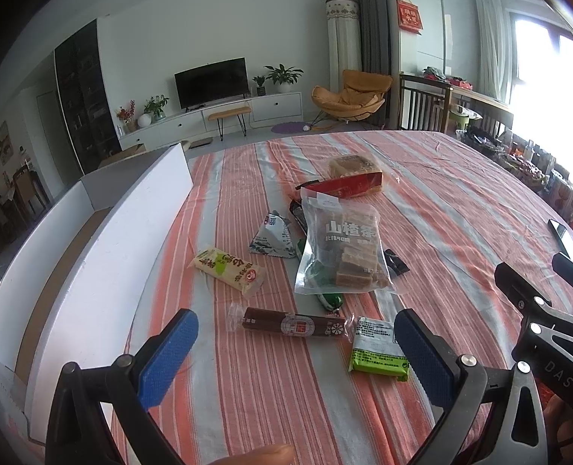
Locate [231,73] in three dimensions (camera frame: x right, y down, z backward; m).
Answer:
(-0.677, -1.924, -2.261)

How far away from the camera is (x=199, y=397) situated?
155 millimetres

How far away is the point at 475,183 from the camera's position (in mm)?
389

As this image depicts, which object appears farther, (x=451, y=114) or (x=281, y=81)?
(x=281, y=81)

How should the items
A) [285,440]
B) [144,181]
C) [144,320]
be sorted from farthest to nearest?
[144,181]
[144,320]
[285,440]

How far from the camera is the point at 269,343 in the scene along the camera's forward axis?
195 millimetres

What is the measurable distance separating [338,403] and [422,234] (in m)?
0.242

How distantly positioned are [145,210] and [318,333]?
0.266 metres

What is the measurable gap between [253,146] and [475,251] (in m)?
0.567

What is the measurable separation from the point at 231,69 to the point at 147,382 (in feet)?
9.954

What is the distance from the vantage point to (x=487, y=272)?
0.215 metres

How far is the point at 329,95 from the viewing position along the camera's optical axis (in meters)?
1.980

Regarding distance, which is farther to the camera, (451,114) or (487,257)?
(451,114)

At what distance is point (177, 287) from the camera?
25.4cm

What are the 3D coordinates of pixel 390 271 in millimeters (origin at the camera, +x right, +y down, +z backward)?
(109, 40, -222)

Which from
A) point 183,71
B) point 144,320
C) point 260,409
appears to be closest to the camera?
point 260,409

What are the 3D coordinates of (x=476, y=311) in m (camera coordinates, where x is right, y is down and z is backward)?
(0.210, 0.085, -0.180)

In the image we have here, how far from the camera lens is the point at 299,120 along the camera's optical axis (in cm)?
268.3

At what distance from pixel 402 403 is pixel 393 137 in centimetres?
68.9

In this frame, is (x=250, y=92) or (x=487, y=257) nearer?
(x=487, y=257)

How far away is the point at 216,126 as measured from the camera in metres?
2.521

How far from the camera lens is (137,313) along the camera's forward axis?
22.5cm

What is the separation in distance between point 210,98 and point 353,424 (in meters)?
3.077
